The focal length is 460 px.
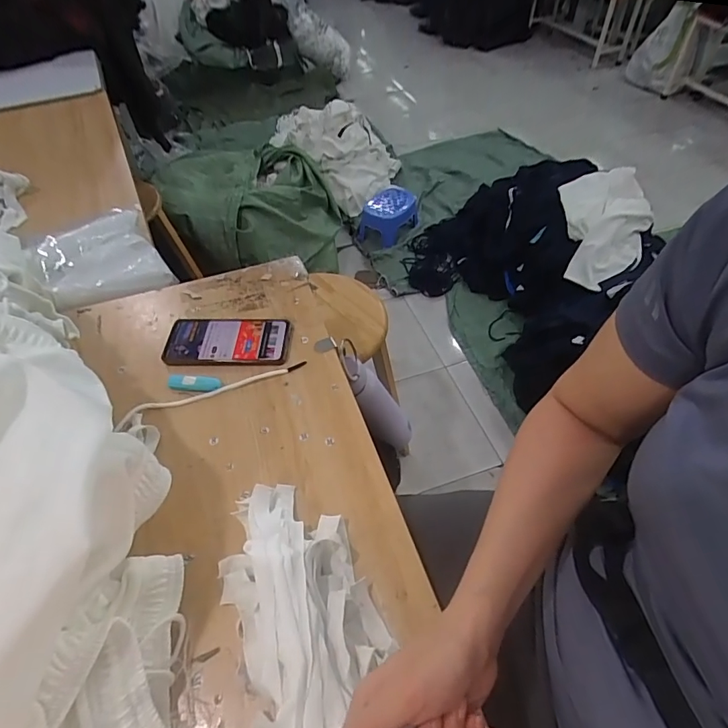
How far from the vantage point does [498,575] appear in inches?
12.53

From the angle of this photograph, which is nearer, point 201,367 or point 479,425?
point 201,367

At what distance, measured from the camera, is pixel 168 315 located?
67.7cm

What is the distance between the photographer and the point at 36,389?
1.207 feet

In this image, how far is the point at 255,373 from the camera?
23.47 inches

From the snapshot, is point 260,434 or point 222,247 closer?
point 260,434

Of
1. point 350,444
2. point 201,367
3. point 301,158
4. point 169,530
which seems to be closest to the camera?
point 169,530

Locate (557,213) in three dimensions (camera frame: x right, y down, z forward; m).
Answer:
(0.666, -0.516, 1.591)

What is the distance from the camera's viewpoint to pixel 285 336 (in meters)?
0.63

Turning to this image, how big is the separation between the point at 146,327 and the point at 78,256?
0.664 ft

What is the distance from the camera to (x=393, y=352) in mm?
1598

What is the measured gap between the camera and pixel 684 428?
0.793 feet

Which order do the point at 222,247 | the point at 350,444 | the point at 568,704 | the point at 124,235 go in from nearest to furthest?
the point at 568,704 < the point at 350,444 < the point at 124,235 < the point at 222,247

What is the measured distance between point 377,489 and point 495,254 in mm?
1394

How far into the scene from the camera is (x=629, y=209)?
1.50 m

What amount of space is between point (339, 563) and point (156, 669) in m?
0.17

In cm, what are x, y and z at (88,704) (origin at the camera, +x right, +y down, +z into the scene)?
(-20.2, 25.0, 34.0)

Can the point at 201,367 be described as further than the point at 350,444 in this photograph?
Yes

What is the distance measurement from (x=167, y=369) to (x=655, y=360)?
1.791 ft

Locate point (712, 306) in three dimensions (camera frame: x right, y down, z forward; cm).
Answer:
(16.9, -2.8, 22.4)

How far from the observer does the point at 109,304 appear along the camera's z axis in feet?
2.29

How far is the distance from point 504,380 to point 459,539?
1.10 metres

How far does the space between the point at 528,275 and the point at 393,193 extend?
26.76 inches
